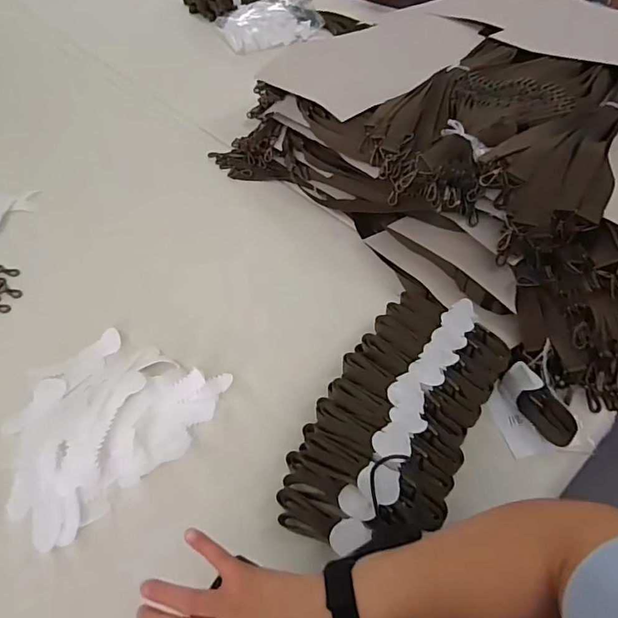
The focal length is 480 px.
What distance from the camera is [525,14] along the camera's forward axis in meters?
1.449

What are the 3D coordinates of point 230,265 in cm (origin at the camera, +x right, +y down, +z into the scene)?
(-16.9, -9.6, 104.0)

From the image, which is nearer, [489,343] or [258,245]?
[489,343]

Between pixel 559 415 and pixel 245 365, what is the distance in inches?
18.77

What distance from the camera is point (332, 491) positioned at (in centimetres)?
65.6

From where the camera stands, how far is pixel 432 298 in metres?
0.885

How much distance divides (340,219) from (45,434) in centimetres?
70.0

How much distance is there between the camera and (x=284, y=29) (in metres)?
1.951

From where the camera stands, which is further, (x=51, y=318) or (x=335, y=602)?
(x=51, y=318)

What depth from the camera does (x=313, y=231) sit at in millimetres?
1079

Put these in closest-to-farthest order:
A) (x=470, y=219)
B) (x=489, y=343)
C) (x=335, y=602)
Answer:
(x=335, y=602) → (x=489, y=343) → (x=470, y=219)

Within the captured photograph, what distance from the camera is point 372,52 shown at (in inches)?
48.62

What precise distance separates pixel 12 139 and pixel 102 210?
35.28 inches

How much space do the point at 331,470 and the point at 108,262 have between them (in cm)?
72.7

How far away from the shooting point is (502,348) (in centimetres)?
75.5

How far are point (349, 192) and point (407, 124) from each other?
19.7cm

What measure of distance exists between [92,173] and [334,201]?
0.726m

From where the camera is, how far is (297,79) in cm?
116.8

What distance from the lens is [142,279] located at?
1.047 metres

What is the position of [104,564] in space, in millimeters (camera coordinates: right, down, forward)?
(-275, 342, 667)

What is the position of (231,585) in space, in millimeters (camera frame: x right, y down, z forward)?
(-65, 229, 417)

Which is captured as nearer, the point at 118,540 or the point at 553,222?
the point at 118,540

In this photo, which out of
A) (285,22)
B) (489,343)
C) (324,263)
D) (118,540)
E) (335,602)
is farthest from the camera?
(285,22)
